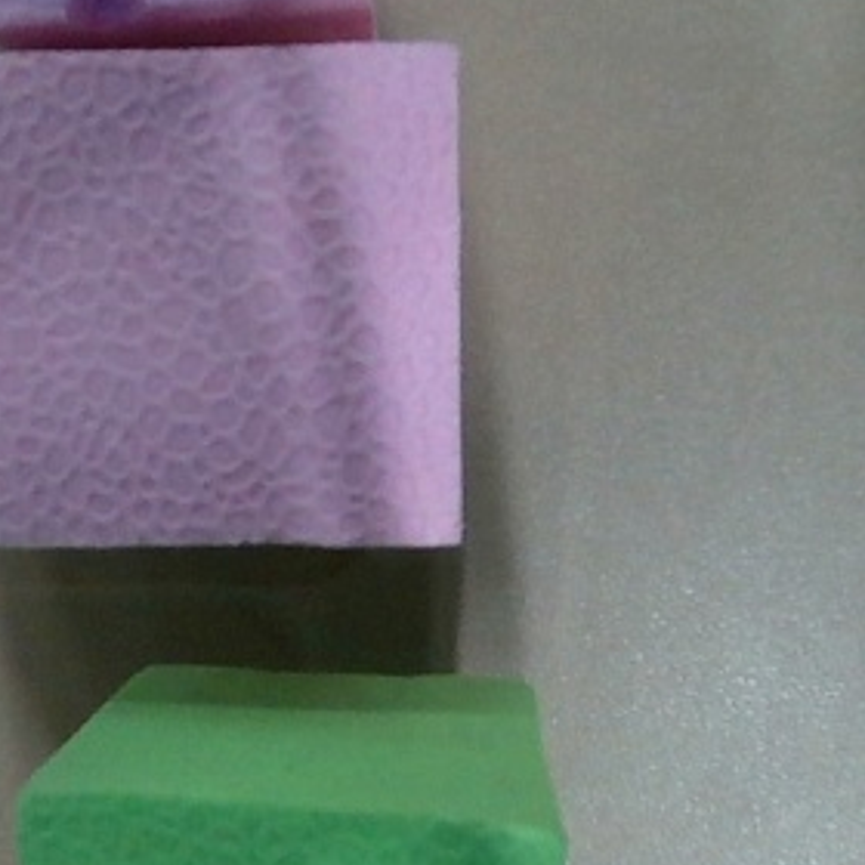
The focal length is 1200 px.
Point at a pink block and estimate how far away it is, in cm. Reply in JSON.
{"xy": [214, 236], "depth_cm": 15.0}
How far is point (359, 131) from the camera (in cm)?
14.8
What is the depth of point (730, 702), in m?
0.204
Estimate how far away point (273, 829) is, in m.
0.122
